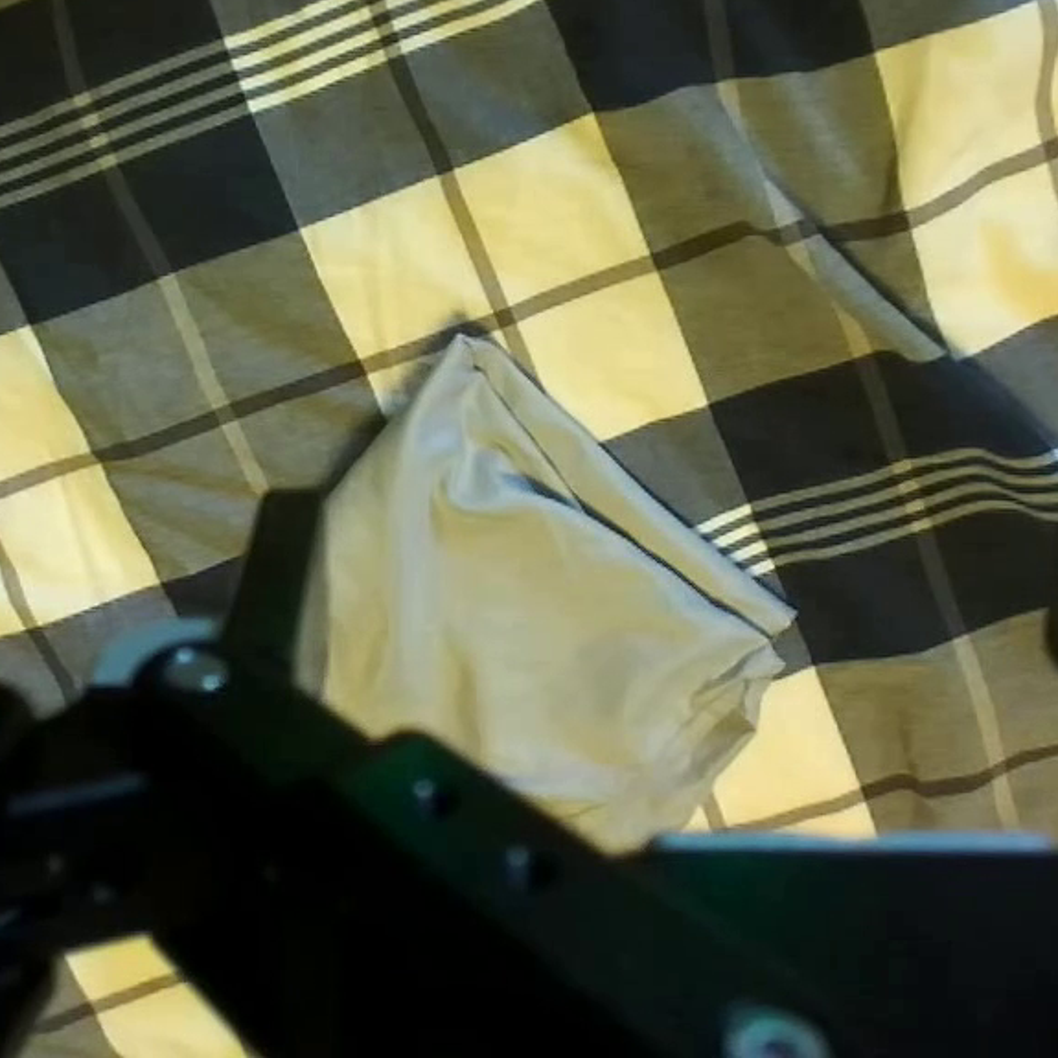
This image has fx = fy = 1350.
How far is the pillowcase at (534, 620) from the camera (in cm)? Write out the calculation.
Real size: about 25.6 cm
Edges: (346, 475), (725, 767)
Size in the image = sqrt((725 - 346)^2 + (767 - 475)^2) = 478 px
Depth = focal length * real size / size in the image = 1350 * 25.6 / 478 = 72.3 cm
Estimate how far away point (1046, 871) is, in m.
0.094
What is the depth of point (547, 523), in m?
0.681
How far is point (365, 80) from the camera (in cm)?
65.3
